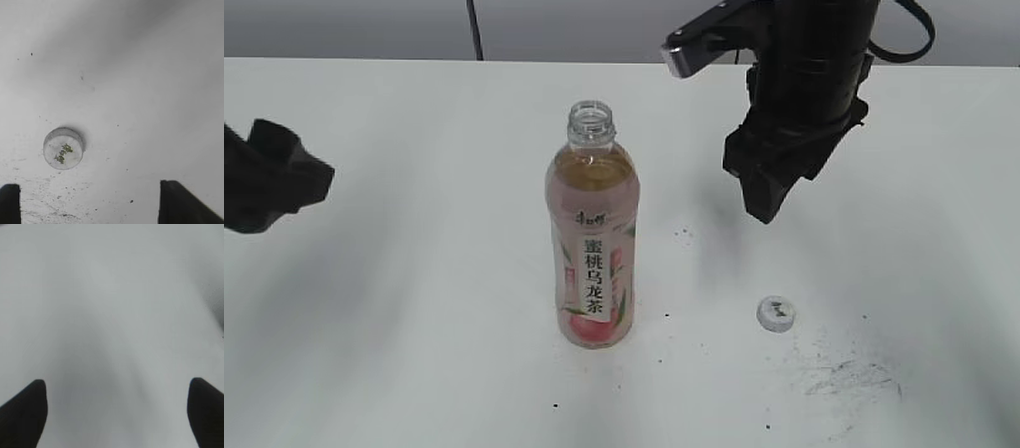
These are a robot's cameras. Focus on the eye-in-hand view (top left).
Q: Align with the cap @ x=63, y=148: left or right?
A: The answer is left.
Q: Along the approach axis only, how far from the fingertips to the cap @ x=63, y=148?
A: The cap @ x=63, y=148 is 10.0 cm ahead.
